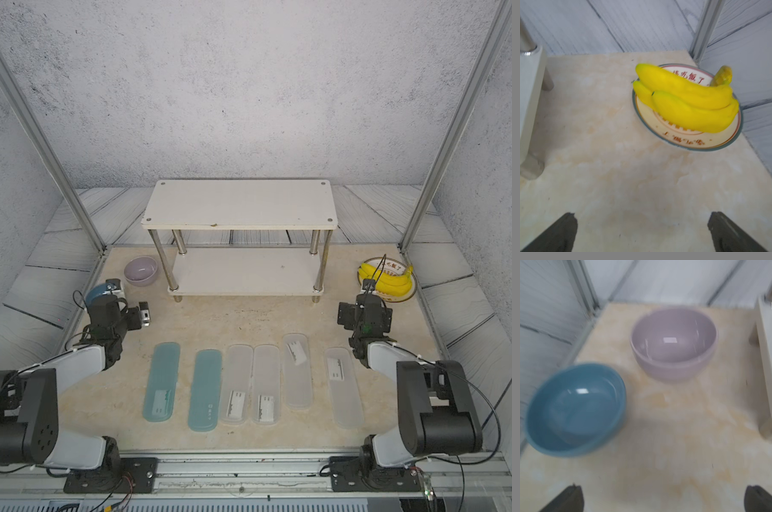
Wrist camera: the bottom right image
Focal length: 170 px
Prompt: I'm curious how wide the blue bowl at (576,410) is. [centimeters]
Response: About 11.6 centimeters, judging by the image.

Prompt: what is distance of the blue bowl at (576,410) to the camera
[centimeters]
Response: The depth is 23.0 centimeters.

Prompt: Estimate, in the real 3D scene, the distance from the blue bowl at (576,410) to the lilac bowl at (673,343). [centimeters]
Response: roughly 16.7 centimeters

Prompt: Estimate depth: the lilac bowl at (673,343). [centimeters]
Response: The camera is 26.5 centimeters from the lilac bowl at (673,343).

